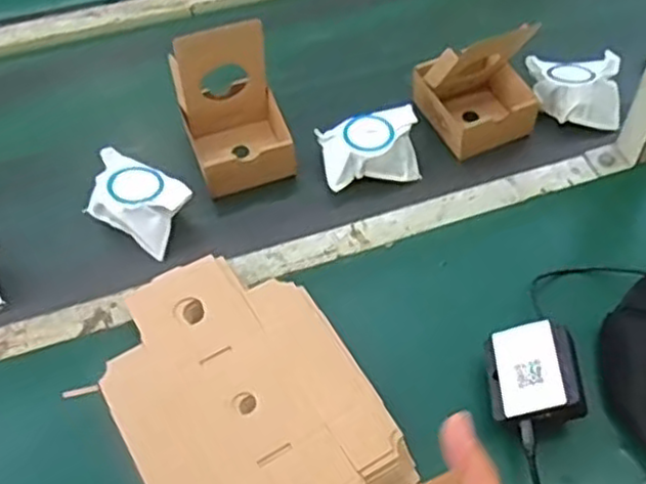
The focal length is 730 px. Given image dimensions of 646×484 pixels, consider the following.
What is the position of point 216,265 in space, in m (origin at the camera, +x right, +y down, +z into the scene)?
(-0.100, 0.023, 0.697)

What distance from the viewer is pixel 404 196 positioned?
0.795 metres

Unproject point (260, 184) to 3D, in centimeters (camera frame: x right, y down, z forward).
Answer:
(-6.6, -6.1, 78.9)

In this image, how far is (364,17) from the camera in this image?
102.7 centimetres

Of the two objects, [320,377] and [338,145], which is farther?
[338,145]

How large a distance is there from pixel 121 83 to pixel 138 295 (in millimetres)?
337

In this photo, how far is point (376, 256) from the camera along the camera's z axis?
0.726 meters

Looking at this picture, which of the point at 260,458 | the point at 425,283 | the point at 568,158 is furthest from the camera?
the point at 568,158

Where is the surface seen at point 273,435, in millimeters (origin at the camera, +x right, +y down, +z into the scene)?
(-39, 156, 585)

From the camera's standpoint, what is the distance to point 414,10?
102.8cm

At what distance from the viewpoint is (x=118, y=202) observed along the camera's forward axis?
73.8 centimetres

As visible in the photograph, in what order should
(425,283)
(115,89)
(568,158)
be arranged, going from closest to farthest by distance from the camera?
(425,283) → (568,158) → (115,89)

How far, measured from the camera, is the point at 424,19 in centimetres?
102.0

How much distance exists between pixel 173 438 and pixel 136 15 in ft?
2.011

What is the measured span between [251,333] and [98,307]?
0.159 metres

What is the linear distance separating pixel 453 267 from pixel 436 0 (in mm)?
466

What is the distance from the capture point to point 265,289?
676mm

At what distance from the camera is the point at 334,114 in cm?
93.7

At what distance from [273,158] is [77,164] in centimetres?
23.8

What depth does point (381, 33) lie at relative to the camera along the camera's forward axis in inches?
39.91

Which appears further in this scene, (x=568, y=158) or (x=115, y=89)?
(x=115, y=89)

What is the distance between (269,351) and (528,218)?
0.323 metres

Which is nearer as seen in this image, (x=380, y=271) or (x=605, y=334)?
(x=605, y=334)
